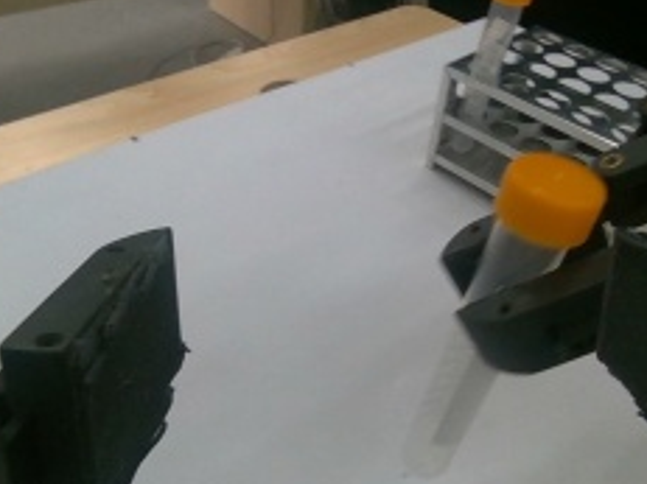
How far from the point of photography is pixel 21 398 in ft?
0.222

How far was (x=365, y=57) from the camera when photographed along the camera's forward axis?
576 mm

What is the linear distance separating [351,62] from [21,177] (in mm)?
311

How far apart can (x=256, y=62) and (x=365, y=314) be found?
1.071 ft

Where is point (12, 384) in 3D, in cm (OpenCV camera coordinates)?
(-3.5, 1.6, 6.7)

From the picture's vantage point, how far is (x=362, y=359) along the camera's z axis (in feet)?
0.937

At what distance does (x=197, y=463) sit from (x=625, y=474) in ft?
0.579

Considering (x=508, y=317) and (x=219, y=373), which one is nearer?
(x=508, y=317)

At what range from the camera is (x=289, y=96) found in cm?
46.8

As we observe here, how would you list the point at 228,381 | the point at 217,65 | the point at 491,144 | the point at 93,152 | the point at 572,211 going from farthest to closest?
1. the point at 217,65
2. the point at 93,152
3. the point at 491,144
4. the point at 228,381
5. the point at 572,211

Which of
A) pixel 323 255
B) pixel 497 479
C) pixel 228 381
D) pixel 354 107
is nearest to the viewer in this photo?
pixel 497 479

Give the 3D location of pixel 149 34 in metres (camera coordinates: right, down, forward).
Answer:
(-0.603, -0.720, 2.131)

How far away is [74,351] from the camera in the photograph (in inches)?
2.67

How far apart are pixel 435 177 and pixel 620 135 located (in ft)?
0.383

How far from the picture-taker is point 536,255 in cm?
12.8

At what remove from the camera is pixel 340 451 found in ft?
0.816

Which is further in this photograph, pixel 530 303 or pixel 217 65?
pixel 217 65

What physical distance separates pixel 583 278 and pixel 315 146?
0.307 meters

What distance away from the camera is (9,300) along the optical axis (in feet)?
0.980

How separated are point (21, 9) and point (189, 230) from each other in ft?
4.361

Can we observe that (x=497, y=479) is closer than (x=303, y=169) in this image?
Yes

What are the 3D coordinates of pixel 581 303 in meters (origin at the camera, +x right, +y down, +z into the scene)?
(0.053, 0.013, 0.125)

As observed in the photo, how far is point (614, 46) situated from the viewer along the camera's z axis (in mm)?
1138
